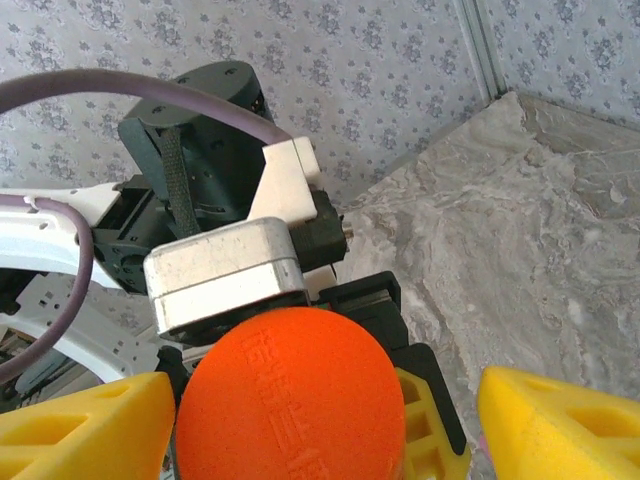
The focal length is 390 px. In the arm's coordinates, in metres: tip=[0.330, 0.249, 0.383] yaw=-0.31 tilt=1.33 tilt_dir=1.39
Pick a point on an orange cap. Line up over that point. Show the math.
Orange cap: pixel (290, 400)
Going straight down, the gripper lands at: (325, 388)
Gap right in the image ≈ -0.002 m
Gap up in the image ≈ -0.008 m
Image right, in the arm's axes = (cos(yaw), sin(yaw)) = (cos(-0.31), sin(-0.31)) = (0.952, -0.305)
Image up, in the arm's axes = (-sin(yaw), cos(yaw)) = (0.305, 0.952)
Move = gap right × image right + gap up × image up = -0.002 × (0.952, -0.305) + (-0.008) × (0.305, 0.952) = (-0.004, -0.007) m
Target = tip + move = (0.330, 0.249) + (-0.004, -0.007) = (0.326, 0.242) m
Distance to move = √((-0.004)² + (-0.007)²) = 0.008 m
Lined up before the move (within 0.02 m)? 0.008 < 0.02, so yes
